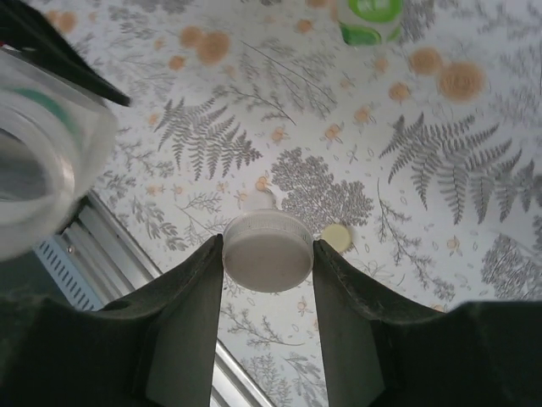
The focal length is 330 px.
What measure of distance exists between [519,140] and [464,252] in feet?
0.37

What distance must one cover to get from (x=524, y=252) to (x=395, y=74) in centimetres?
20.9

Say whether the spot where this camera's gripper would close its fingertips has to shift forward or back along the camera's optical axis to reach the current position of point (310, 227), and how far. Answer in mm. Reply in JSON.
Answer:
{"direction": "forward", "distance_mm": 207}

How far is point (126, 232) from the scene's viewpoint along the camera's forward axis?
1.436 ft

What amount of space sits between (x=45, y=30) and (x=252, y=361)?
0.34m

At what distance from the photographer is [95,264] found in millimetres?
448

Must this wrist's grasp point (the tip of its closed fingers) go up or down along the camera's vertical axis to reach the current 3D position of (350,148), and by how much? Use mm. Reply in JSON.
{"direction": "up", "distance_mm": 76}

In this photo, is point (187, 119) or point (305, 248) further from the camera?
point (187, 119)

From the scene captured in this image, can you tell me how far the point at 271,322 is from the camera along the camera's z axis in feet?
1.18

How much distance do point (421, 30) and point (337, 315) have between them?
354mm

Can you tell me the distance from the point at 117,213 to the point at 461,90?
43.1 centimetres

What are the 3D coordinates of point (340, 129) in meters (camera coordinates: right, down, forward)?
(0.073, -0.078, 0.359)

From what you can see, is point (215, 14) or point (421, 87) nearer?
point (421, 87)

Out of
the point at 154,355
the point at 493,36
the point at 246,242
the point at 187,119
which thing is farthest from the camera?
the point at 187,119

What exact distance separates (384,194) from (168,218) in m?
0.26

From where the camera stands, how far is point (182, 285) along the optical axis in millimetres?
90

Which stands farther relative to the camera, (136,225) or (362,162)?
(136,225)

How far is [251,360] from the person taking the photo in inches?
14.21

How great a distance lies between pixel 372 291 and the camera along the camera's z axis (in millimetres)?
87

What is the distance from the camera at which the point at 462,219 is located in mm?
310

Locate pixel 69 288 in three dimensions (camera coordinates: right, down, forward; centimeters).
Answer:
(-28.3, 12.0, 45.8)

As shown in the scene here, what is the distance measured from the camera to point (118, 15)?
0.49 metres

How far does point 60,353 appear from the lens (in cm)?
4.0

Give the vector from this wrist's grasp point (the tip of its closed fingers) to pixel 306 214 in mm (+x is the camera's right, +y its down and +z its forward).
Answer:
(38, -6, 211)

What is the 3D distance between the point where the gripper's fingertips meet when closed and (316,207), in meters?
0.21

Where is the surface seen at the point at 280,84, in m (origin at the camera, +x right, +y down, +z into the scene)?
(0.009, -0.137, 0.388)

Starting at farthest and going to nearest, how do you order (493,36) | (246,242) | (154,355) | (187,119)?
(187,119) → (493,36) → (246,242) → (154,355)
